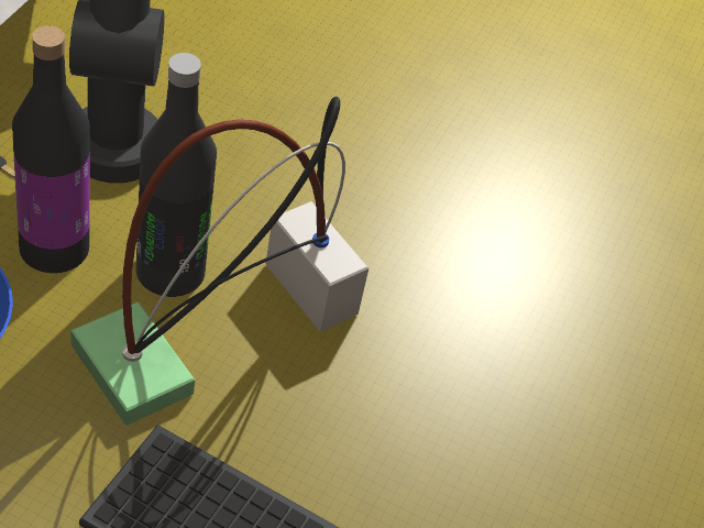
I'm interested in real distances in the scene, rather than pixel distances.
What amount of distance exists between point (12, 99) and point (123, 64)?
251 mm

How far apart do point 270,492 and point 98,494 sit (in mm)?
165

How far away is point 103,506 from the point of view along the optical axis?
130.6 centimetres

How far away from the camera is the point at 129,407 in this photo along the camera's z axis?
1.368 m

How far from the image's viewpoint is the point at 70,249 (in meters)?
1.481

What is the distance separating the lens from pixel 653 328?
5.159ft

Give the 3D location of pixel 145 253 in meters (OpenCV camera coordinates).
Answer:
(-0.218, -0.011, 1.464)

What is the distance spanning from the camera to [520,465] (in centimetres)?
142.5

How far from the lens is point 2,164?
1.588 m

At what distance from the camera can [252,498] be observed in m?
1.335

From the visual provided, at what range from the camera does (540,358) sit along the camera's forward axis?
1521 millimetres

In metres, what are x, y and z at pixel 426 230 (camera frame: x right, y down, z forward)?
(0.086, -0.039, 1.620)

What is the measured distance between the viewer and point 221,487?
4.389 feet

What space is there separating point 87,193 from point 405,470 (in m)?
0.436

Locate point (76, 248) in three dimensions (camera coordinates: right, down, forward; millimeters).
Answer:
(-295, -17, 1487)
